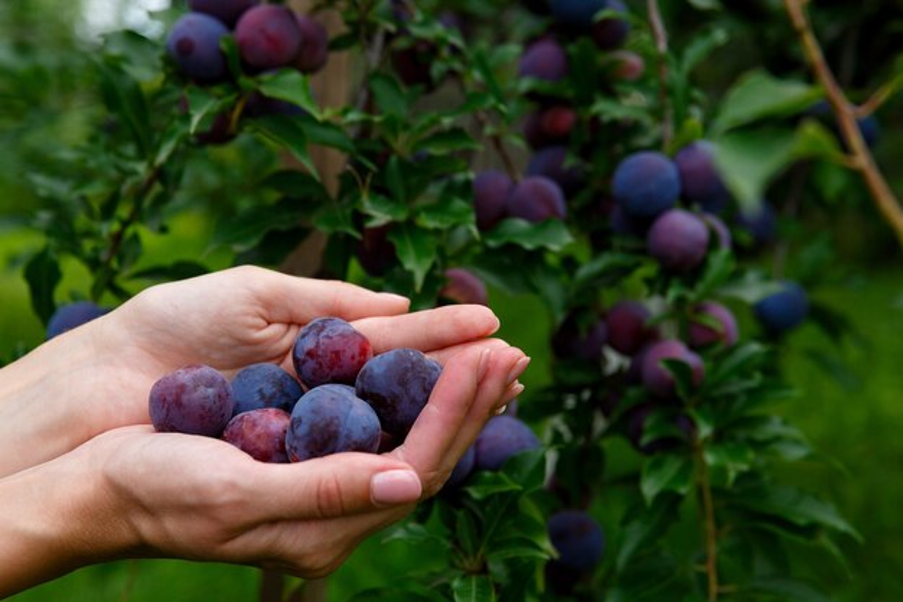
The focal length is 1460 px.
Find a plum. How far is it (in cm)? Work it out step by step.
Position in the image: (331, 423)
Edges: (286, 435), (377, 417)
Apparent span = sqrt((377 - 286)**2 + (435 - 417)**2) = 93 px
Actual span ~ 3.7 cm
Distance from the camera = focal length * actual span / apparent span = 1460 * 3.7 / 93 = 58.1 cm
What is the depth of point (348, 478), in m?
0.531
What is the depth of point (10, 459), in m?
0.704
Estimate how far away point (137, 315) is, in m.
0.698
